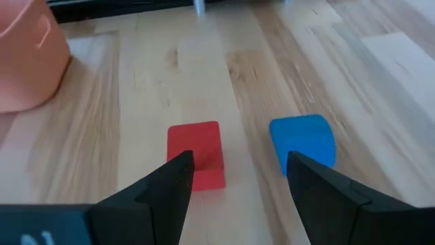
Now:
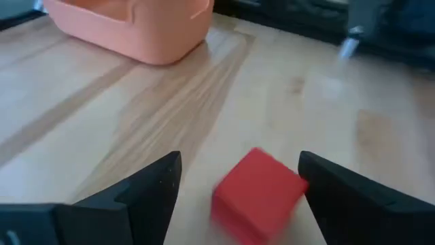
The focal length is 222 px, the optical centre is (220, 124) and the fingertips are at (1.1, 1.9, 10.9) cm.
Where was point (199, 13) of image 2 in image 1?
[46, 36]
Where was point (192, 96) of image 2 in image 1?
[89, 114]
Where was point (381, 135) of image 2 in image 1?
[246, 65]
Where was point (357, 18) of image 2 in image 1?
out of view
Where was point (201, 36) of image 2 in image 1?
[66, 54]
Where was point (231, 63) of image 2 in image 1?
[109, 65]
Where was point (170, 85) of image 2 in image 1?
[62, 116]
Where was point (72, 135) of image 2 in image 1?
out of view
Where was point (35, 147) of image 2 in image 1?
out of view
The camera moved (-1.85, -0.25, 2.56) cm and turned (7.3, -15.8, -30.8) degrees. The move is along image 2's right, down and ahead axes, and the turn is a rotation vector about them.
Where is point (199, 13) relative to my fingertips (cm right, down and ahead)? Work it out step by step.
Same point in image 1: (46, 36)
Lens distortion: small
Corrected for the turn = (46, 36) rotated by (-7.3, 15.8, 30.8) degrees = (181, 27)
Parallax in x = 181 - 199 = -18 px
Pixels from centre = 181 - 220 = -39 px
Depth = (focal length · move right - pixels from centre · move ahead) / parallax = (222 · (-1.85) - (-39) · 2.56) / (-18) = (-410.7 - (-99.84)) / (-18) = -310.86 / (-18) = 17.3 cm
Right of the camera = (x - centre x) · depth / focal length = (199 - 220) · 17.3 / 222 = -1.6 cm
Down from the camera = (y - centre y) · depth / focal length = (13 - 124) · 17.3 / 222 = -8.7 cm
From the fingertips = (right, down, depth) - fingertips = (-1.6, -8.7, 17.3) - (1.1, 1.9, 10.9) = (-2.7, -10.6, 6.4) cm
Is that point where the fingertips would close? no
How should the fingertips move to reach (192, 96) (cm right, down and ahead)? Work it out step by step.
Same point in image 1: (89, 114)
Lens distortion: small
Corrected for the turn = (89, 114) rotated by (-7.3, 15.8, 30.8) degrees = (173, 98)
Parallax in x = 173 - 192 = -19 px
Pixels from centre = 173 - 220 = -47 px
Depth = (focal length · move right - pixels from centre · move ahead) / parallax = (222 · (-1.85) - (-47) · 2.56) / (-19) = (-410.7 - (-120.32)) / (-19) = -290.38 / (-19) = 15.3 cm
Right of the camera = (x - centre x) · depth / focal length = (192 - 220) · 15.3 / 222 = -1.9 cm
Down from the camera = (y - centre y) · depth / focal length = (96 - 124) · 15.3 / 222 = -1.9 cm
From the fingertips = (right, down, depth) - fingertips = (-1.9, -1.9, 15.3) - (1.1, 1.9, 10.9) = (-3.0, -3.8, 4.4) cm
Is that point where the fingertips would close? no
